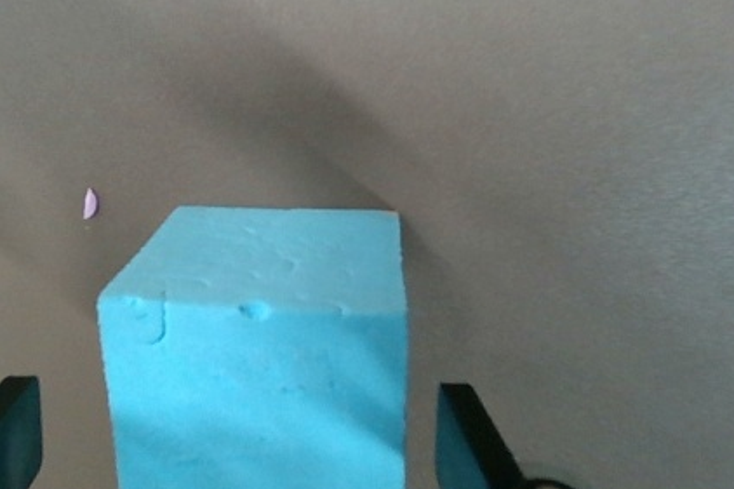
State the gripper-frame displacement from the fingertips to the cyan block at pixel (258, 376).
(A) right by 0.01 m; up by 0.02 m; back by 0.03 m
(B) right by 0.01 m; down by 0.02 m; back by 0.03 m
(A) right by 0.01 m; up by 0.02 m; back by 0.03 m
